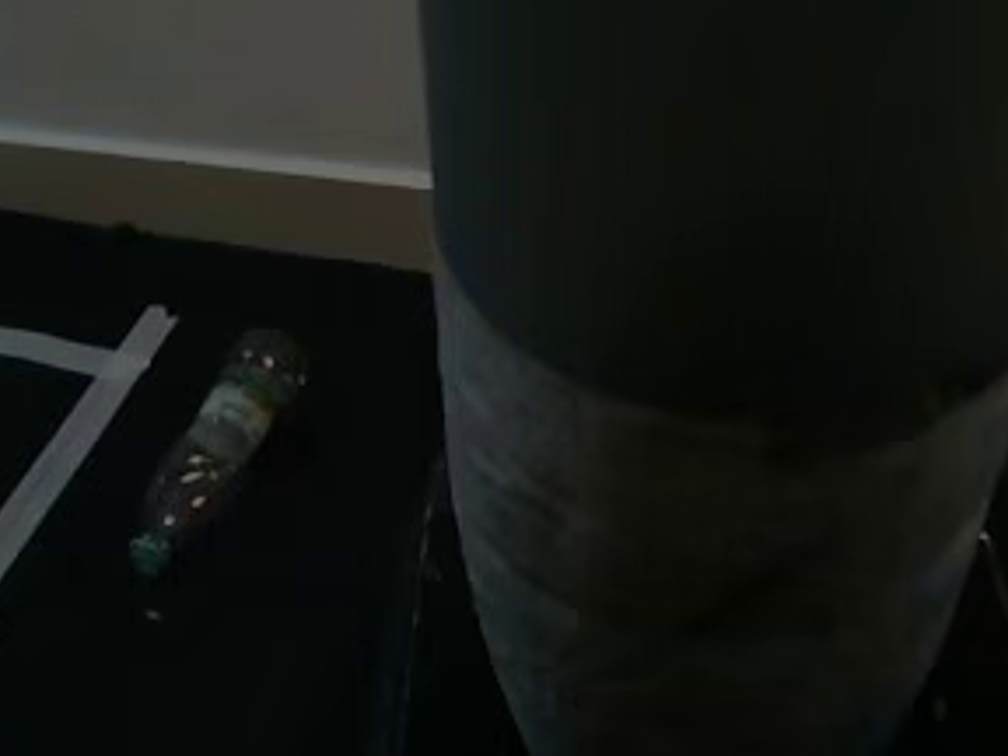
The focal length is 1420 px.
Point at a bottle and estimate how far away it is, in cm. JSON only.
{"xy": [211, 449], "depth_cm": 89.0}
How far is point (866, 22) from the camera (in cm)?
5.5
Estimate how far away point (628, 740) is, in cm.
6.3
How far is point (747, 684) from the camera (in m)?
0.061
